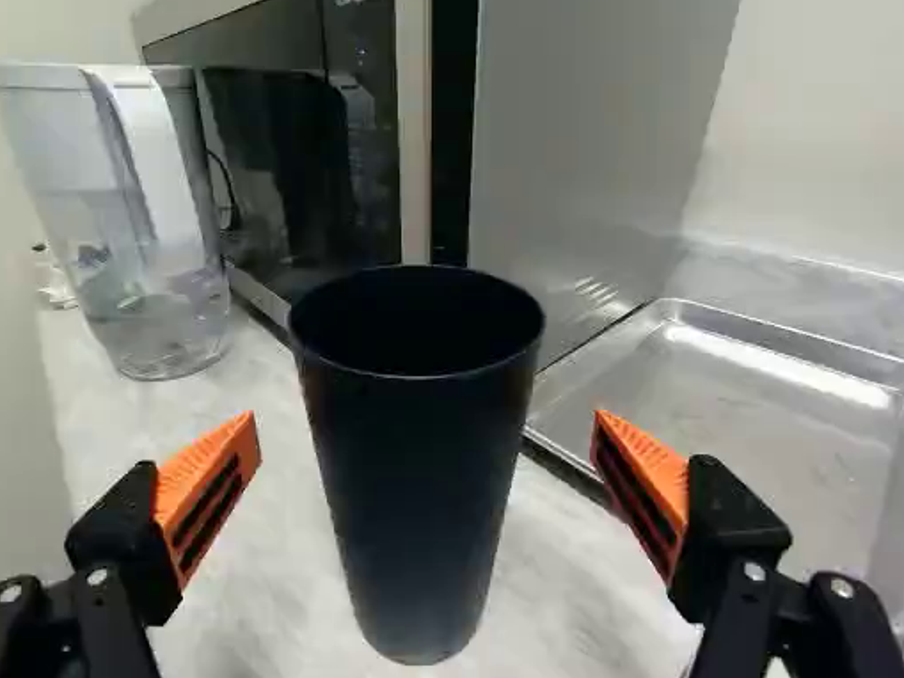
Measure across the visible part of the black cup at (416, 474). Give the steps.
Actual size ≈ 17.6 cm
Edge pixels: (416, 267), (416, 662)
Size in the image = 662 - 267 = 395 px
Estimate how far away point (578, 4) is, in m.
0.222
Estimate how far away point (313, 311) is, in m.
0.156
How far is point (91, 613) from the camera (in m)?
0.094
